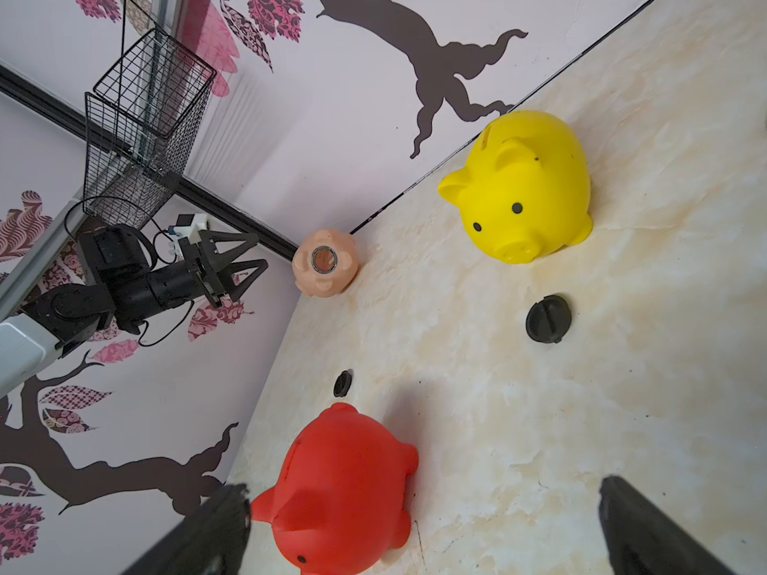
How far sideways must you move the gripper to be aligned with the yellow piggy bank? Report lengths in cm. No need to be exact. Reply in plain English. -> The side offset from the fingertips to the yellow piggy bank works out to 7 cm to the right.
you need to point at the yellow piggy bank - up or down in your camera picture? Reply in plain English. -> To line up on the yellow piggy bank, the camera view shows the gripper should go up.
Depth estimate for the yellow piggy bank, please. Report lengths in cm. No need to be exact. Reply in plain English. -> The distance between the lens and the yellow piggy bank is 25 cm.
